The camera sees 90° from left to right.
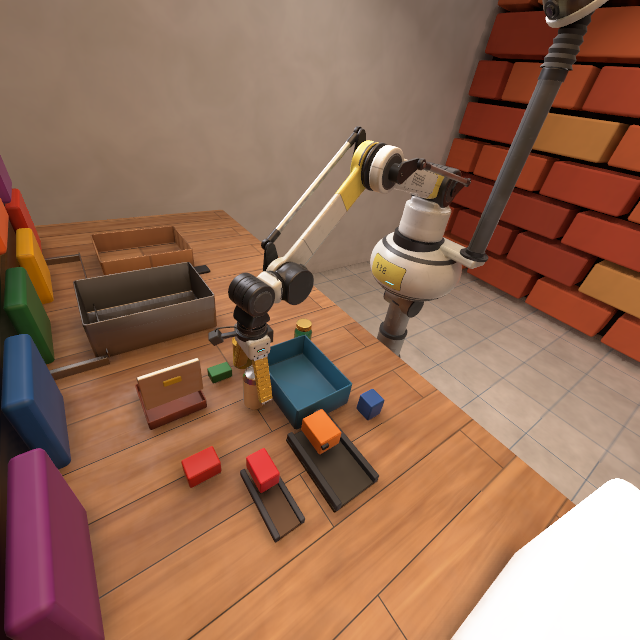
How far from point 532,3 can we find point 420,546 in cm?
415.0

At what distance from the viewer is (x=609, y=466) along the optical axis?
1.978 metres

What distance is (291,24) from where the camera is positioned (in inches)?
83.30

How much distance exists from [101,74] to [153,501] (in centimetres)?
217.7

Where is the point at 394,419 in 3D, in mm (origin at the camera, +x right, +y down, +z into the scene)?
(207, 276, 890)

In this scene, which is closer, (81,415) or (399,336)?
(81,415)

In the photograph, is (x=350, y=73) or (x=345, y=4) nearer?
(x=345, y=4)

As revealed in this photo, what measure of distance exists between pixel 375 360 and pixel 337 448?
37.0 centimetres

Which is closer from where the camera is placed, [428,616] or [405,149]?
[428,616]

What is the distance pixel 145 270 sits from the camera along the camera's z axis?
3.675 ft

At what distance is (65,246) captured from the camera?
1435 mm

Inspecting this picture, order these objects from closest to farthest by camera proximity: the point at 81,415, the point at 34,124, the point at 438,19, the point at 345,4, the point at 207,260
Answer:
the point at 81,415, the point at 207,260, the point at 34,124, the point at 345,4, the point at 438,19

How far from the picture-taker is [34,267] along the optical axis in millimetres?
1032

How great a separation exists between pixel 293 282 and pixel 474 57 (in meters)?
3.885

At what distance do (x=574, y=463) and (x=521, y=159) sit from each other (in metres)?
1.995

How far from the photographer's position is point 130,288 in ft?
3.686

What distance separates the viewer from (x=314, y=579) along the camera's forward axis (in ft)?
1.907

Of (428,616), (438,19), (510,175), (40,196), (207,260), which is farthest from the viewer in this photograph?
(438,19)

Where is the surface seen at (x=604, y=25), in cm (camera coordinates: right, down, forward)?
(214.5, -222.1, 241.7)

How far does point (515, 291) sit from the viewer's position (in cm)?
344.7

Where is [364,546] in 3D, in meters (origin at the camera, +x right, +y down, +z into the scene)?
(0.088, 0.447, 0.633)

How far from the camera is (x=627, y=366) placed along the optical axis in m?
2.840

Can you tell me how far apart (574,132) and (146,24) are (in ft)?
10.651
